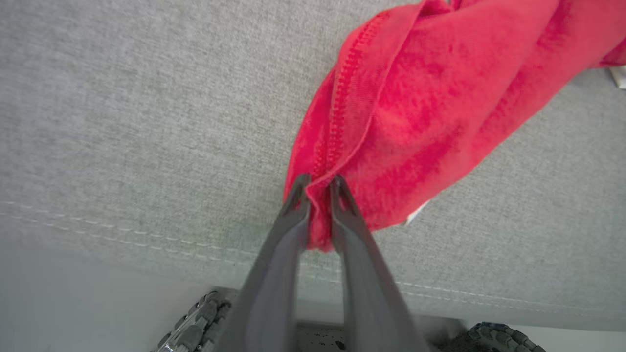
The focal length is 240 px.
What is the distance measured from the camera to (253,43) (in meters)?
0.099

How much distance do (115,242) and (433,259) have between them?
5.70 inches

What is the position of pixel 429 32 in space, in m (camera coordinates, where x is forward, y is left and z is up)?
(0.099, -0.049, 0.057)

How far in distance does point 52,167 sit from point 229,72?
0.249 ft

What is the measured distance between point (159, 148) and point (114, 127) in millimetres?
18

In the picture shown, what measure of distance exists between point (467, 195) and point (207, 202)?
0.416ft

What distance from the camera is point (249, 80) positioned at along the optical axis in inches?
3.90

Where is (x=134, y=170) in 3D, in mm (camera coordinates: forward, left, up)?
(91, 70, -1)

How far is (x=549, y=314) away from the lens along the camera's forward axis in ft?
0.484

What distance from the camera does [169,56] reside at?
9.2cm

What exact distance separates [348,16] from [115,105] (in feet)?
0.345

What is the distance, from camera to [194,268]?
0.327 ft

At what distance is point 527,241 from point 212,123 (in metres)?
0.179

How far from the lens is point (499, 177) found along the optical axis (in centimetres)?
12.6

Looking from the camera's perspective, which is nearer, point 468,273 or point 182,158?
point 182,158

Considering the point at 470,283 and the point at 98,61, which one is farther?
the point at 470,283

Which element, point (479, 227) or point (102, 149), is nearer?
point (102, 149)

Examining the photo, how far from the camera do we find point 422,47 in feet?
0.329

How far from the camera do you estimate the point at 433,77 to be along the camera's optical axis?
0.101 m

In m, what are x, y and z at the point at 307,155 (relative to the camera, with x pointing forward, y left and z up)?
(0.102, 0.002, 0.005)

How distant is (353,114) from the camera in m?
0.097
